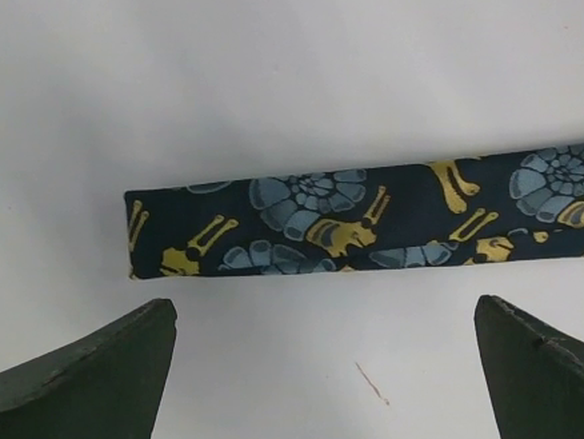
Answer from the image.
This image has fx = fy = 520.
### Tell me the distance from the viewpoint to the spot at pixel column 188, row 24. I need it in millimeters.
205 millimeters.

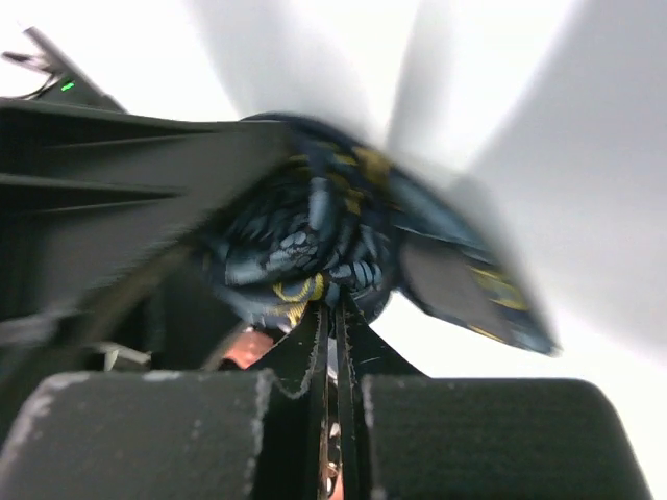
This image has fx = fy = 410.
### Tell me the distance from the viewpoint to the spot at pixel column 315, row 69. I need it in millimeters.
125 millimeters.

